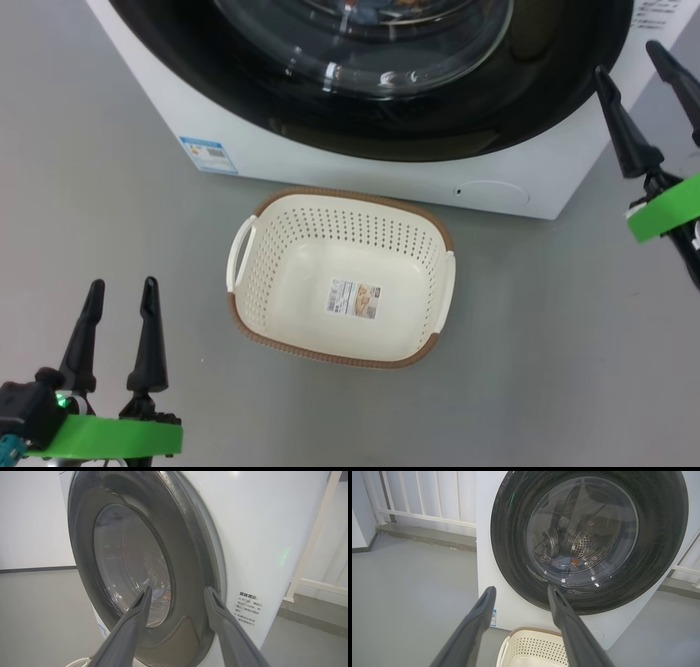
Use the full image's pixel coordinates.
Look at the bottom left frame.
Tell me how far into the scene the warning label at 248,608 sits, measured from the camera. The warning label at 248,608 sits about 17 centimeters away.
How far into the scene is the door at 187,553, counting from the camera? Around 15 centimeters.
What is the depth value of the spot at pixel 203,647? Somewhere near 19 centimeters.
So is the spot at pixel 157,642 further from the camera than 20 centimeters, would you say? yes
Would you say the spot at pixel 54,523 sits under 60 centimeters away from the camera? no
